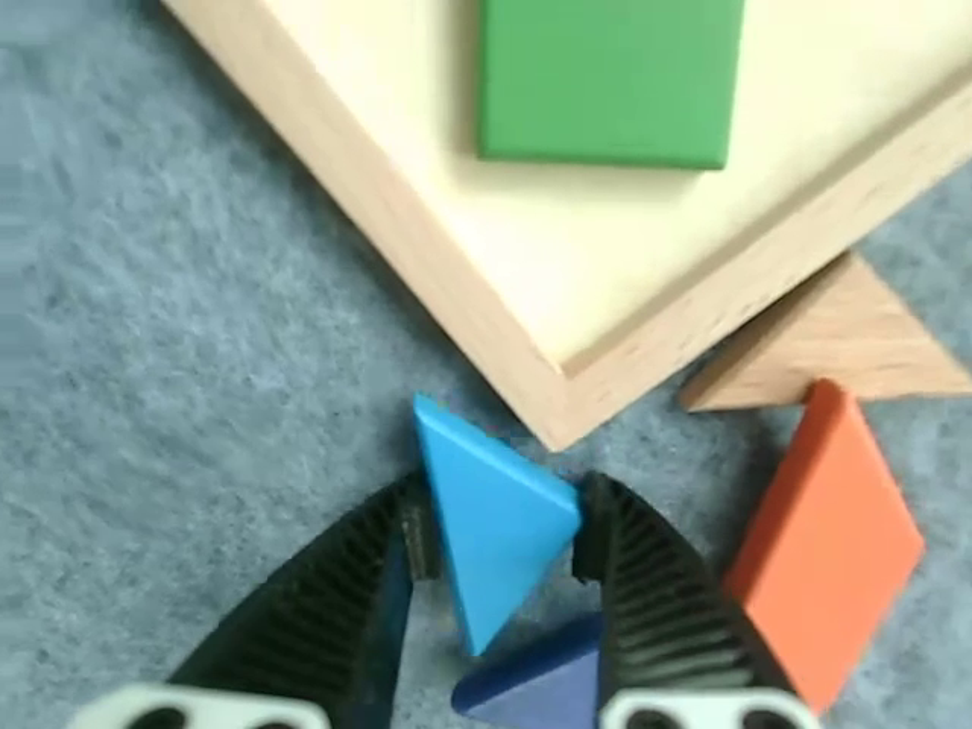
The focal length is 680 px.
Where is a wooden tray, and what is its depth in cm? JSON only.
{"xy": [394, 227], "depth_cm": 10.1}
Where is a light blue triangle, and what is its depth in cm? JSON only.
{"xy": [498, 535], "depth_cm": 10.8}
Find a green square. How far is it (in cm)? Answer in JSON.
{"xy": [608, 78], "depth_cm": 9.3}
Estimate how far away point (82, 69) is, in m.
0.10
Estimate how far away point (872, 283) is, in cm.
10.4
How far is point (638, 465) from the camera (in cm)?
12.2
